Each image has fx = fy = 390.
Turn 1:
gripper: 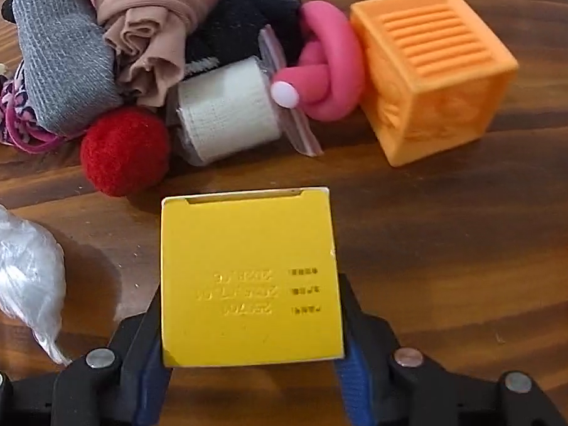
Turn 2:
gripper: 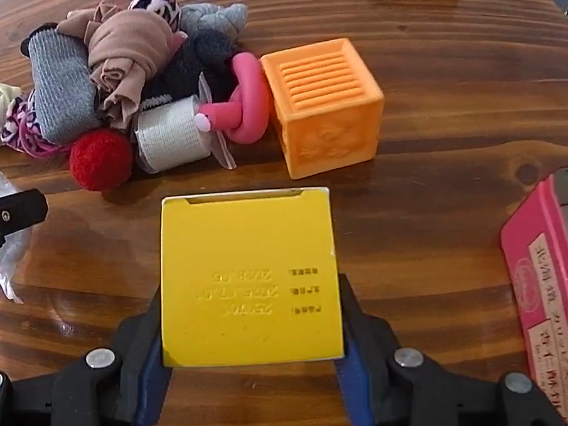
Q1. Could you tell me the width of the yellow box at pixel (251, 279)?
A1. 43 mm

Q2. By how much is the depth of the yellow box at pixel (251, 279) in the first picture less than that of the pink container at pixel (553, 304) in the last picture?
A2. 36 mm

